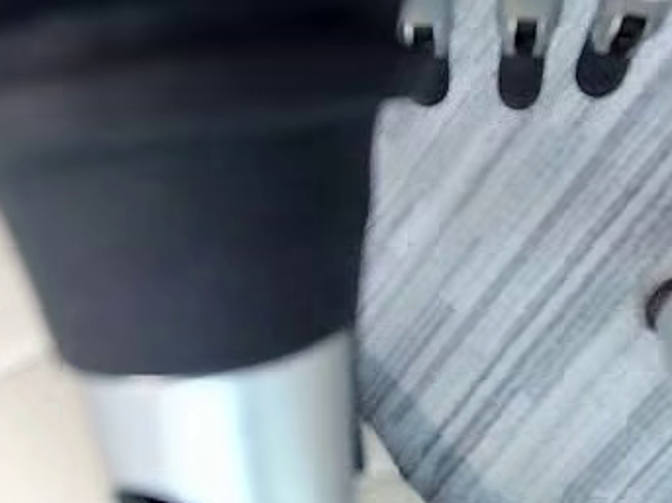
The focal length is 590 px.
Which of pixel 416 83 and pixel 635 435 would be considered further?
pixel 635 435

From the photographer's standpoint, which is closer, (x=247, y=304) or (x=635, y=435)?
(x=247, y=304)

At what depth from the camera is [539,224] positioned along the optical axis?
0.62 m

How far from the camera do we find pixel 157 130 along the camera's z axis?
0.05 m

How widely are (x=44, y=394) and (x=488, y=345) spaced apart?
41.5 centimetres

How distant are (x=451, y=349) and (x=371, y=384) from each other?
0.11 metres

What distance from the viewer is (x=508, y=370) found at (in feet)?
2.02

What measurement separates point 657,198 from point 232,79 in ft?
2.00

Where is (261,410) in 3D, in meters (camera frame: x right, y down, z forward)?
(-0.007, 0.016, 0.060)

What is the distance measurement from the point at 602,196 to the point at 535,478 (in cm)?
30.2

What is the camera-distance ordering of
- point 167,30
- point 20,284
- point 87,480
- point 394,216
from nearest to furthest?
point 167,30 < point 87,480 < point 20,284 < point 394,216

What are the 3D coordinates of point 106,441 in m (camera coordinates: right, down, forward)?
(-0.023, 0.020, 0.065)

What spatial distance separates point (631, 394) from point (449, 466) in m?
0.21

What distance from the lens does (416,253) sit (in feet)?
2.32

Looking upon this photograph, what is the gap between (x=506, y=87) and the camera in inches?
8.54

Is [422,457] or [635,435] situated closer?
[635,435]

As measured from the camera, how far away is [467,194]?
68.2 cm

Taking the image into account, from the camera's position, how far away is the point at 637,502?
524 mm

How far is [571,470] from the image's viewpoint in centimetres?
56.3

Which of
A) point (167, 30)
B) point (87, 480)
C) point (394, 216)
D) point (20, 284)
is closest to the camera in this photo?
point (167, 30)

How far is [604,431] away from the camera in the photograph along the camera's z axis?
550 millimetres

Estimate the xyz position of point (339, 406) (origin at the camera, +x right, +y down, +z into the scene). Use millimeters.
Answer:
(1, 17, 66)
